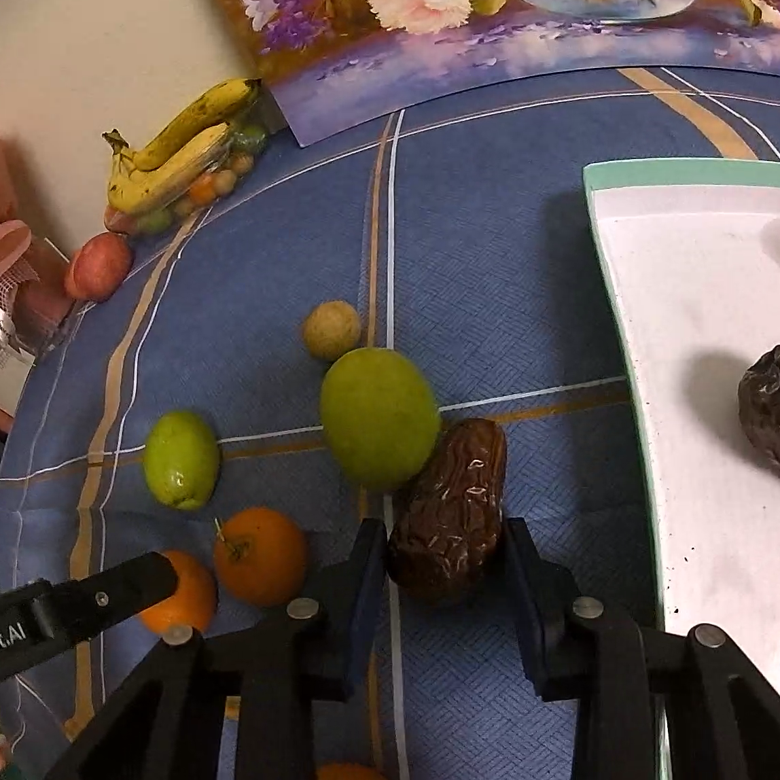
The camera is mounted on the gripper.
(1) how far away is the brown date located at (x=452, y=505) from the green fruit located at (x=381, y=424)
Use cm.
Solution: About 3.2 centimetres.
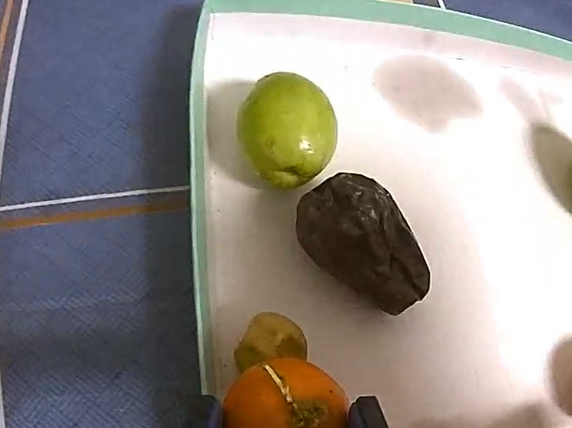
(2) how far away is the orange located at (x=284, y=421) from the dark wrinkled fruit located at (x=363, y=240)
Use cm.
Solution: About 7.1 centimetres.
